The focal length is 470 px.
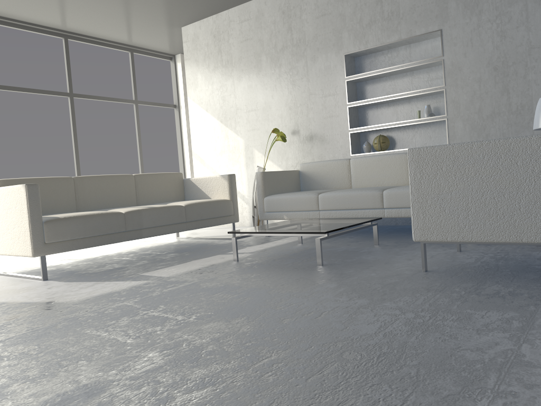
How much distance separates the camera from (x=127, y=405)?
3.53 feet

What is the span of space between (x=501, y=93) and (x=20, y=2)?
15.2ft

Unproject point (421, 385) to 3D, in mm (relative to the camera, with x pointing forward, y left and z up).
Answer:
(1062, -342, -414)

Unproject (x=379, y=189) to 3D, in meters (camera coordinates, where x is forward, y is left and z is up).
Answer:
(3.59, -0.84, 0.10)

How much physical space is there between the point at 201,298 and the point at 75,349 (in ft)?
2.11

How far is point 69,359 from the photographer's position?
1.41m

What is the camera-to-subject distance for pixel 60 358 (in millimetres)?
1430

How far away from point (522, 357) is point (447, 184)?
3.41 ft

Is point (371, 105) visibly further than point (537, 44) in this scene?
Yes

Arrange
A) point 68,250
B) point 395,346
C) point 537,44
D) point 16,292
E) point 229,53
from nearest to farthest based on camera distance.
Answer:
point 395,346, point 16,292, point 68,250, point 537,44, point 229,53

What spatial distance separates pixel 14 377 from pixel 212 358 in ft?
1.81

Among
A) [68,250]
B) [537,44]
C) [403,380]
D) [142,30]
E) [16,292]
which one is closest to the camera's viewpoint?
[403,380]

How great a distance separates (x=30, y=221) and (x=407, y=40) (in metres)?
3.42

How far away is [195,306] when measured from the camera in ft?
6.33

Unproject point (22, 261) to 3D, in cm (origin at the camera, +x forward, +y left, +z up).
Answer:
(385, 203, -48)

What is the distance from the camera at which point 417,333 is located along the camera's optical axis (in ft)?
4.62

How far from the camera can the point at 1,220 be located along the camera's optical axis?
2.99 metres

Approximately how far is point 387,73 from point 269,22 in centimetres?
147

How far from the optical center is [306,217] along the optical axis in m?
3.97

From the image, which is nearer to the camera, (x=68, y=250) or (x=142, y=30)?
(x=68, y=250)

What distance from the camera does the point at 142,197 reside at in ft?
13.6

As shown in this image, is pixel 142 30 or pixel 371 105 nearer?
pixel 371 105

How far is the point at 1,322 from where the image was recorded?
192cm
